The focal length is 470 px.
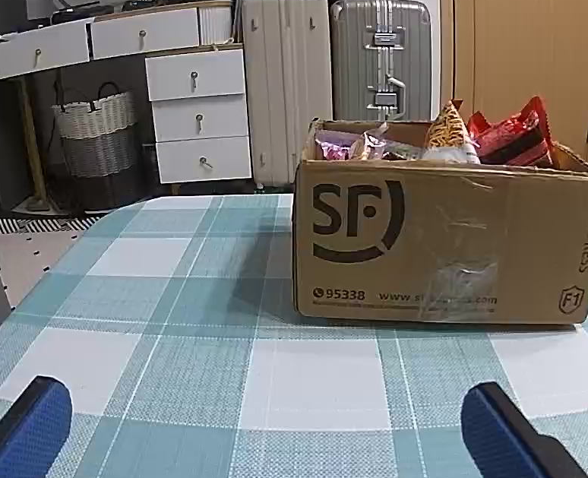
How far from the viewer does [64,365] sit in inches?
11.93

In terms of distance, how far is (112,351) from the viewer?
320 mm

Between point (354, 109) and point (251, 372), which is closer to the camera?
point (251, 372)

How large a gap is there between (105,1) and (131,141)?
814 millimetres

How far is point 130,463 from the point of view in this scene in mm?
227

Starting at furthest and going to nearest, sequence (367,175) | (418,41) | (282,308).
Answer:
(418,41)
(282,308)
(367,175)

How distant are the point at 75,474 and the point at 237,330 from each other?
0.533ft

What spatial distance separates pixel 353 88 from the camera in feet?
5.695

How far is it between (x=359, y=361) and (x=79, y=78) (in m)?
2.114

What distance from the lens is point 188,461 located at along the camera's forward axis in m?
0.231

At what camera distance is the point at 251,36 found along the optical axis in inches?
66.05

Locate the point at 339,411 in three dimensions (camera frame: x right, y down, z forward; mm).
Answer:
(28, 104, 268)

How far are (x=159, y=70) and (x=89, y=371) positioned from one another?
1.690m

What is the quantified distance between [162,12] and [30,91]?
31.51 inches

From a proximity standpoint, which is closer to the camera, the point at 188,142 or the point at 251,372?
the point at 251,372

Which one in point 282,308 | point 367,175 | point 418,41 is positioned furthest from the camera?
point 418,41

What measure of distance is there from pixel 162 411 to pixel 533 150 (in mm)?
342

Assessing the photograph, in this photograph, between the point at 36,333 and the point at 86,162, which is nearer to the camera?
the point at 36,333

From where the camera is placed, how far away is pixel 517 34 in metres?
2.229

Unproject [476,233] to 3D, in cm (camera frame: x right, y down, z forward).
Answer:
(12.0, -0.4, 29.0)

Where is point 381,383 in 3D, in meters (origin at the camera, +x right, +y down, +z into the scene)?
(0.057, 0.093, 0.288)

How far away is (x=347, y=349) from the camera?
319 mm

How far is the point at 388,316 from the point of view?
33.0 cm
